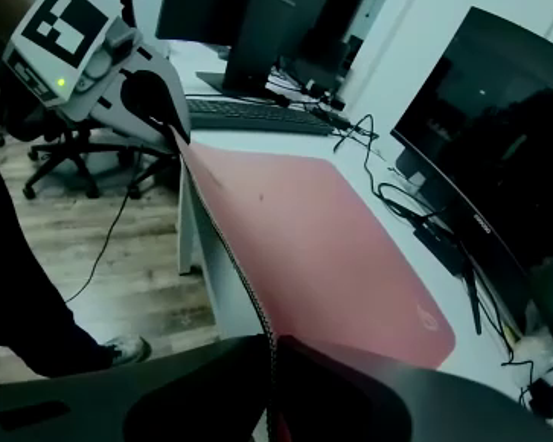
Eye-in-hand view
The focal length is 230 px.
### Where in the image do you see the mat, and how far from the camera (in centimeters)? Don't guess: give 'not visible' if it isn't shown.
328,240, 33.3 cm

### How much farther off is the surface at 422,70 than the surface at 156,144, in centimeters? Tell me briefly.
by 39.3 cm

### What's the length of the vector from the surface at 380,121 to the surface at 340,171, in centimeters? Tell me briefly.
Somewhere around 44.5 cm.

